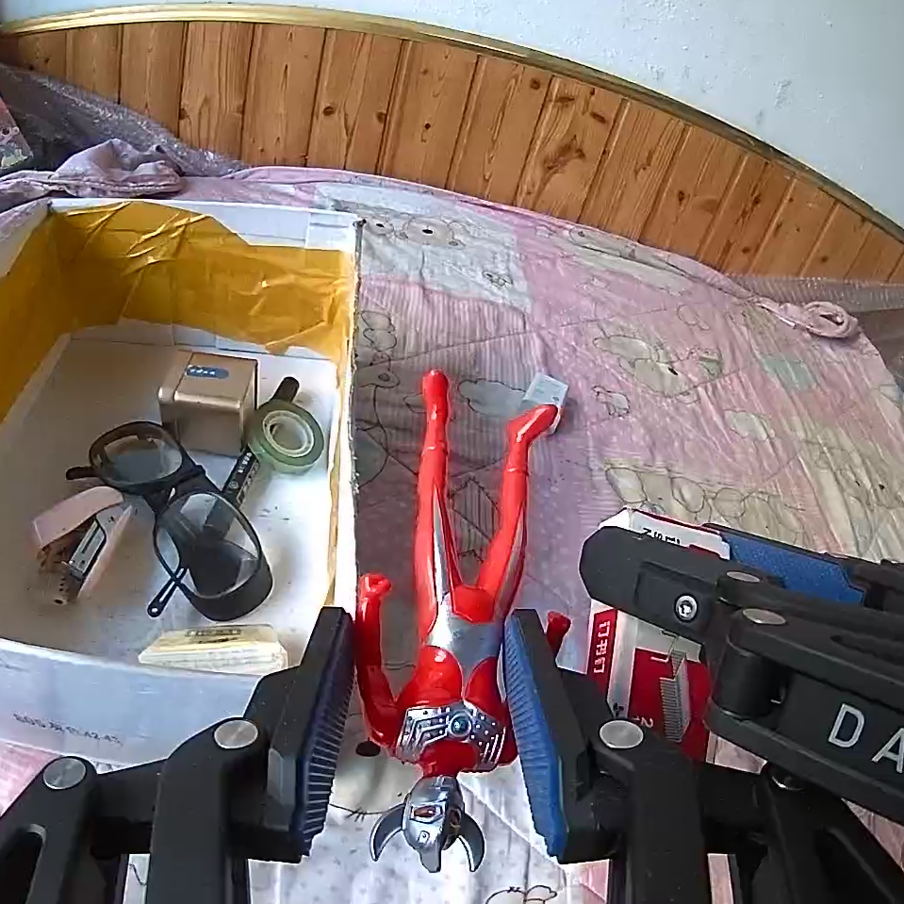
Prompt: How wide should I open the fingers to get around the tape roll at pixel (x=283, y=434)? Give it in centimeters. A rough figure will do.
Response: 5 cm

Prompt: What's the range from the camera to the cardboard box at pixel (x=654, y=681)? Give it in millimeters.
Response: 128 mm

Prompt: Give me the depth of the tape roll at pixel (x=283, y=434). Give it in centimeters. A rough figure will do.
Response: 35 cm

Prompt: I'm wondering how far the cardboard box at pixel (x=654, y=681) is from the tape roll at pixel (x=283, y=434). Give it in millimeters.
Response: 278 mm

